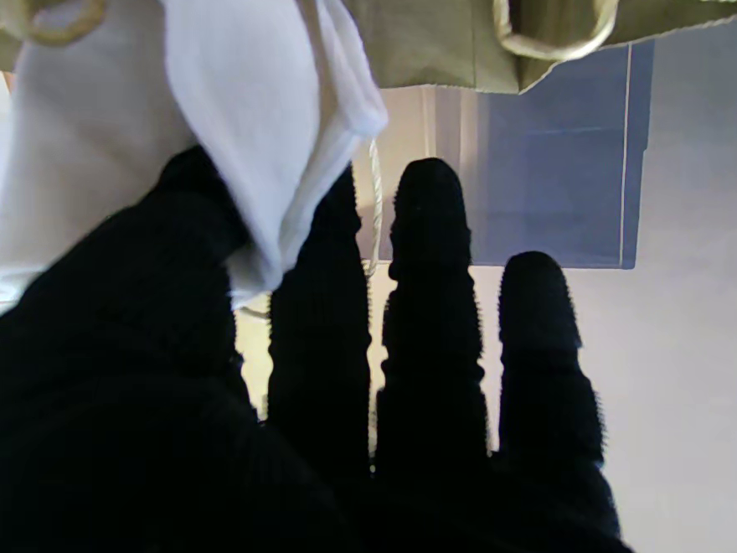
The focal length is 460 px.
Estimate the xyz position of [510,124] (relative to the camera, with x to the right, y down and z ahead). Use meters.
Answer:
(0.151, -0.165, 0.516)

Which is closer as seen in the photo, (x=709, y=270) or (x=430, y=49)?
(x=430, y=49)

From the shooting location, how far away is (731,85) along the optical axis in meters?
0.52

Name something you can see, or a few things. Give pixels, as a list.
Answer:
- sock [172, 100]

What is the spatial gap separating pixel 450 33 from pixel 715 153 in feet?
1.55

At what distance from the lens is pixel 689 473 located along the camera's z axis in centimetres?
59.9

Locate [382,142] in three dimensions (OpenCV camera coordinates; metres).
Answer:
(0.013, -0.150, 0.515)

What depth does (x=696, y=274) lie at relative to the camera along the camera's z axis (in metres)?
0.56

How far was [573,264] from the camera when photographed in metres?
0.55

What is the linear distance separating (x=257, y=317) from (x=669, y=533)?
574 mm

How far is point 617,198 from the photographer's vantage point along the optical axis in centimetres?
53.9

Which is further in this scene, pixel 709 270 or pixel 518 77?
pixel 709 270

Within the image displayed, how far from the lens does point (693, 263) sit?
0.56 m

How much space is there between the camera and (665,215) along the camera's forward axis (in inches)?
21.45

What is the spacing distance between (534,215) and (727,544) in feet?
1.56

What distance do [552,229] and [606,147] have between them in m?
0.10

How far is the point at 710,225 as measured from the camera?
21.60 inches
